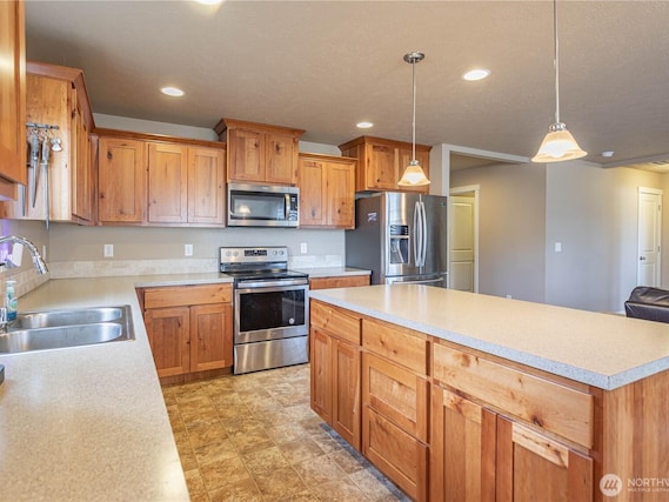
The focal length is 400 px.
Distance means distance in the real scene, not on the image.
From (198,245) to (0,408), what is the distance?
3156 mm

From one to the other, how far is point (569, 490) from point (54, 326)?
216cm

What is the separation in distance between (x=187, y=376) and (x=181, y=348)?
0.27m

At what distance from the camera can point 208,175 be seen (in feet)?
12.0

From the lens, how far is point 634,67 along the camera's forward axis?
2.55 m

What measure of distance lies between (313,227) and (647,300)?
9.19 ft

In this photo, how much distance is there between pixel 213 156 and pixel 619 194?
6131 millimetres

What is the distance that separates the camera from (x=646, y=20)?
6.63 feet

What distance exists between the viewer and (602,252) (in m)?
6.07

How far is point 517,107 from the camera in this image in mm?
3301

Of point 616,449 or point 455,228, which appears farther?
point 455,228

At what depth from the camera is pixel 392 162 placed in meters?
4.41

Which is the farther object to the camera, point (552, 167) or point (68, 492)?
point (552, 167)

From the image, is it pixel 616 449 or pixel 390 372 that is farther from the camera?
pixel 390 372

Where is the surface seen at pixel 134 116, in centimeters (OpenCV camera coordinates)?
(-179, -120, 356)

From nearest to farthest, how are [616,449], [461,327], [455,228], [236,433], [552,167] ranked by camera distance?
[616,449]
[461,327]
[236,433]
[552,167]
[455,228]

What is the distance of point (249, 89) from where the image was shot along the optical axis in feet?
9.54

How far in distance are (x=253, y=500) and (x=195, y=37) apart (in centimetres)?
237

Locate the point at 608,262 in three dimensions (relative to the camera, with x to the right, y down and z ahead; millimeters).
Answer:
(4185, 179, 6134)

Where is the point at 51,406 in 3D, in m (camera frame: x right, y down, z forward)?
(-0.63, 0.34, 0.88)

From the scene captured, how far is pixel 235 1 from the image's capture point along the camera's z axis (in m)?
1.85

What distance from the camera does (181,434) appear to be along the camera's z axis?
96.5 inches

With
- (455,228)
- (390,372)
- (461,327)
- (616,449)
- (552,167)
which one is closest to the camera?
(616,449)
